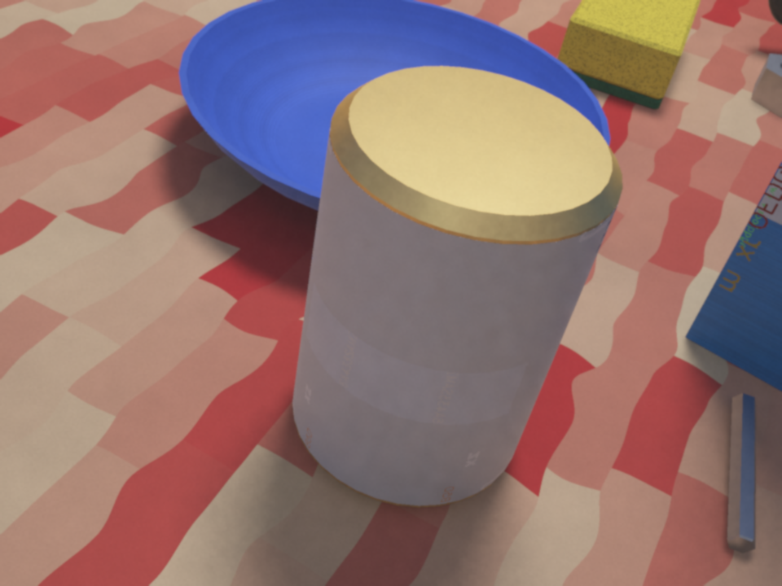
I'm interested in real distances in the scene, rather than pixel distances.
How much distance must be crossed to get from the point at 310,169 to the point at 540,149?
0.586 ft

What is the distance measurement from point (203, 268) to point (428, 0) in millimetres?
288

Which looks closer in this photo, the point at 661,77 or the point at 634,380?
the point at 634,380

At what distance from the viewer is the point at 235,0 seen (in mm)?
495

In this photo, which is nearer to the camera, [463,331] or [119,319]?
[463,331]

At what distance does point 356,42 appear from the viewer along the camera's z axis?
44.2 centimetres

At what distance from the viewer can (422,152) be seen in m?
0.205

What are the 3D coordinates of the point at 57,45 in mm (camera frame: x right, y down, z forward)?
(-163, -121, 427)

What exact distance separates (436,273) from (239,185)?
18.8cm

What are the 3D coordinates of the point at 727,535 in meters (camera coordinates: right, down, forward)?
(0.104, 0.075, 0.270)

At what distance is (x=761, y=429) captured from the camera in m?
0.312

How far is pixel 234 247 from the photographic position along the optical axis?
1.107 feet

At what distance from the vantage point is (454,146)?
20.9cm

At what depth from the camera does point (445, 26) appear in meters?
0.447

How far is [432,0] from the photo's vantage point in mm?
540

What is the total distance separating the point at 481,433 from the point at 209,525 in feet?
0.265

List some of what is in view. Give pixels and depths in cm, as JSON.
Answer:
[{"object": "can", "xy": [443, 277], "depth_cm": 19.9}]

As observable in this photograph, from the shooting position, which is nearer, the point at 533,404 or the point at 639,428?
the point at 533,404
